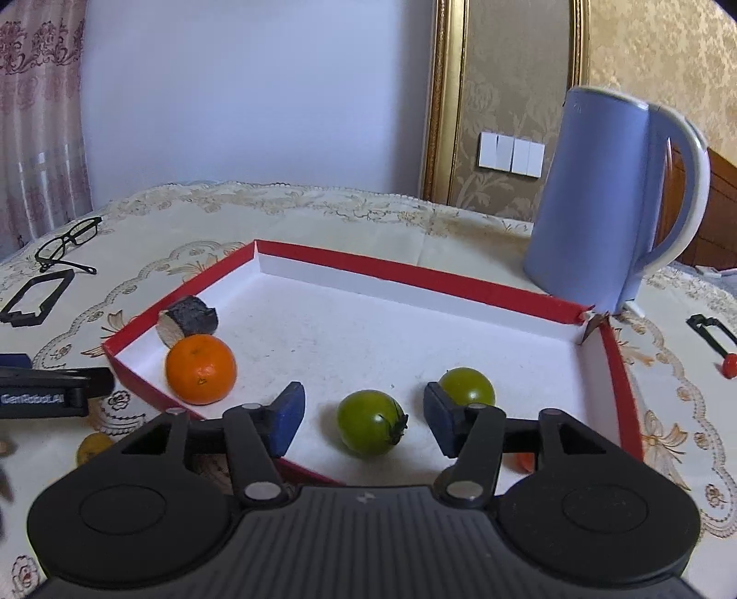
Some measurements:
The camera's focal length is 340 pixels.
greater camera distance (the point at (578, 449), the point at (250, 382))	point at (250, 382)
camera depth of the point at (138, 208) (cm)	54.2
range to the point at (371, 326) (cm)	26.3
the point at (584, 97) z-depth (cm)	24.3
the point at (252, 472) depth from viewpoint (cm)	6.2
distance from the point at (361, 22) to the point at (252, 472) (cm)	100.2
